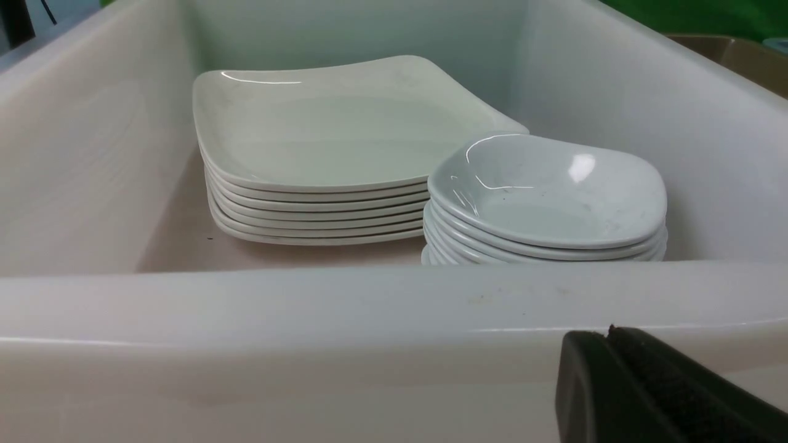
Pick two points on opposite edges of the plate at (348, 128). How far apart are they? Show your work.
True size ≈ 23.5 cm
Opposite edges: (198, 138), (501, 113)
Apparent size = √((501 − 198)² + (138 − 113)²) = 304 px
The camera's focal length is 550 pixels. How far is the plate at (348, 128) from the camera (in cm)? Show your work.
Distance from the camera = focal length × true size / apparent size = 550 × 23.5 / 304 = 42.5 cm
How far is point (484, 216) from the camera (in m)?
0.321
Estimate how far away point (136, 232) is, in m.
0.390
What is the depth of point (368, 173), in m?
0.388
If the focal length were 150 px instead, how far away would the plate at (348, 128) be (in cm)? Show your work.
Distance from the camera = focal length × true size / apparent size = 150 × 23.5 / 304 = 11.6 cm
